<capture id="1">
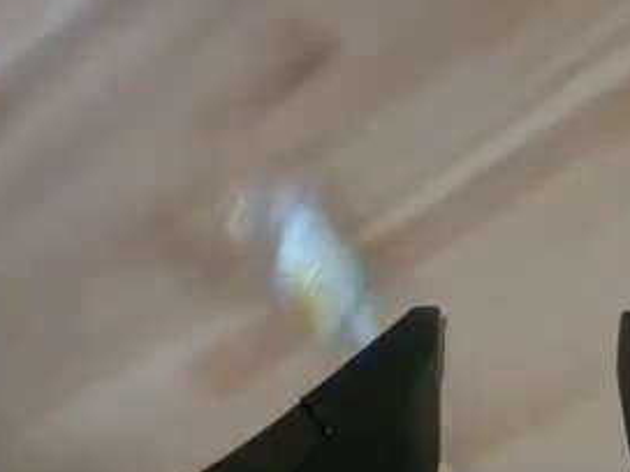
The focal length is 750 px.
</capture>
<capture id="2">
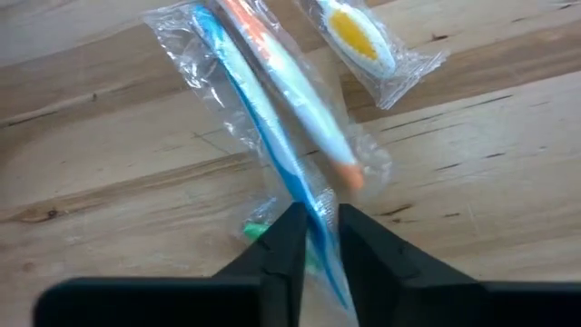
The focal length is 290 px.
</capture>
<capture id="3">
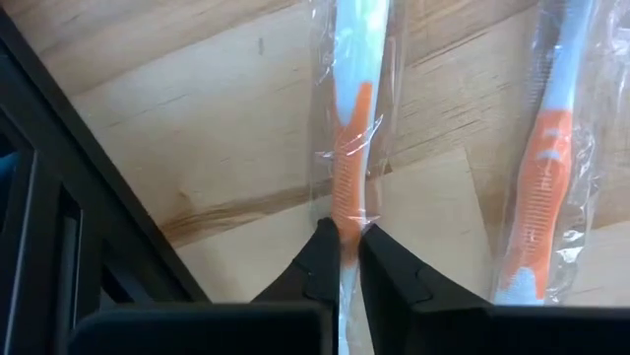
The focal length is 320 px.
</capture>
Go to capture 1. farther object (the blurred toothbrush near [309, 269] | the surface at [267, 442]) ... The blurred toothbrush near [309, 269].
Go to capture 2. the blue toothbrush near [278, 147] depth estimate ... 4.1 inches.
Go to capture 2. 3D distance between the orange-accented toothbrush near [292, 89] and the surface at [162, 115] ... 2.4 inches.
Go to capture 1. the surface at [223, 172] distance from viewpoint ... 7.5 inches.
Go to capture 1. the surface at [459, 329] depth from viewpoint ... 8.5 inches.
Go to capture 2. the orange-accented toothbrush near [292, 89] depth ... 4.2 inches.
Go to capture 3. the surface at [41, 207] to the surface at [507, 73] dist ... 4.3 inches.
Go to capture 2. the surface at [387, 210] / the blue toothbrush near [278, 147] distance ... 2.0 inches.
